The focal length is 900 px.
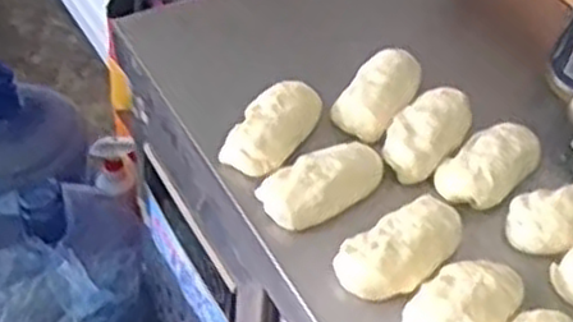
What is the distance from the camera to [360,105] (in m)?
0.770

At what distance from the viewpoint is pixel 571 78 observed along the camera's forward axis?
2.633 feet

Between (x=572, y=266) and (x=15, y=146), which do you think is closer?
(x=572, y=266)

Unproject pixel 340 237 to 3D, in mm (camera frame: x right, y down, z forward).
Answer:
(42, 59, 698)

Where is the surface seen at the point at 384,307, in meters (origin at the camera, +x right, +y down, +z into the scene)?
(0.072, 0.107, 0.665)

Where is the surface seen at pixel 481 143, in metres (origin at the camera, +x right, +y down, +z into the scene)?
(0.160, -0.014, 0.739)

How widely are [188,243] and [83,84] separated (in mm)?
1079

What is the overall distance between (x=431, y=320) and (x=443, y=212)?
0.313 ft

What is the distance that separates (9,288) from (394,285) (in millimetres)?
630

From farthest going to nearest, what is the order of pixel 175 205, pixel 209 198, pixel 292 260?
pixel 175 205, pixel 209 198, pixel 292 260

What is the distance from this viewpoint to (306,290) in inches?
27.52

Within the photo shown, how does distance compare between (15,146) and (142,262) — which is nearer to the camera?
(142,262)

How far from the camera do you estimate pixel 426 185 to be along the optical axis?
0.745 meters

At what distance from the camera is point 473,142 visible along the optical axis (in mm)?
750

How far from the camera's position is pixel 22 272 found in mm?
1108

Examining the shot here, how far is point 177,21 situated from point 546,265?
0.414m

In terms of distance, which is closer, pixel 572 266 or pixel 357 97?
pixel 572 266

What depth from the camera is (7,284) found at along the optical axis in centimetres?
111.3

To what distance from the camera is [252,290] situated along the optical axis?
2.633 ft

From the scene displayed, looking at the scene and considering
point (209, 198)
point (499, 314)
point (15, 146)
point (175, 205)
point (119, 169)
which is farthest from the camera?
point (119, 169)

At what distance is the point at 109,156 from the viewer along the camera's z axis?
149.1cm

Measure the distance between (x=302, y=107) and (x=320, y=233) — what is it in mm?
118

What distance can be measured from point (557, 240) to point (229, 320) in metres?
0.329
